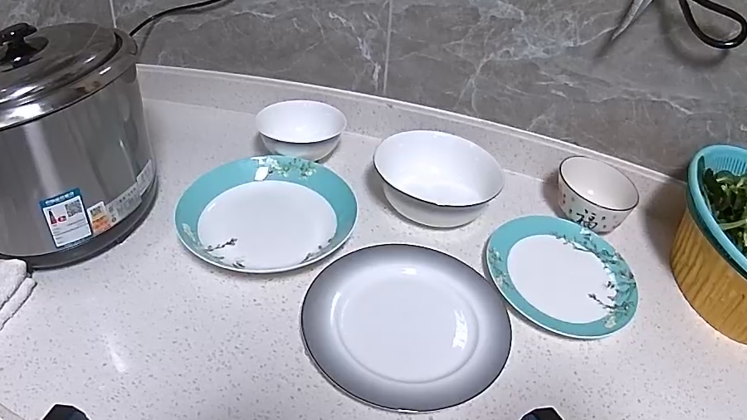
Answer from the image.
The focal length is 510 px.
Does the grey-rimmed plate at <406, 326> appear to the left or to the right of the smaller teal-rimmed plate at <561, 275> in the frame?
left
Relative to the large white bowl at <436, 177>, which way is the smaller teal-rimmed plate at <561, 275> in the photo: right or left?
right
Which way, right or left, should the steel rice cooker be shifted to be centred horizontally in the image?
right
Is the grey-rimmed plate at <406, 326> under 20 inches wide? True or false?
true
